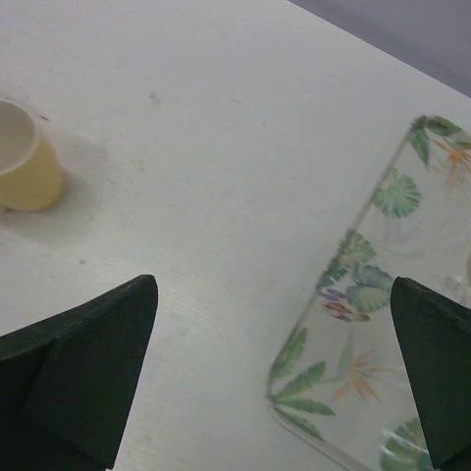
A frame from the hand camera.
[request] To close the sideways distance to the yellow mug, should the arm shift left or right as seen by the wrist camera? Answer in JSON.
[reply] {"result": "left"}
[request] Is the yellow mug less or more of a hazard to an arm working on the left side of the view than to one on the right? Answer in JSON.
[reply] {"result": "more"}
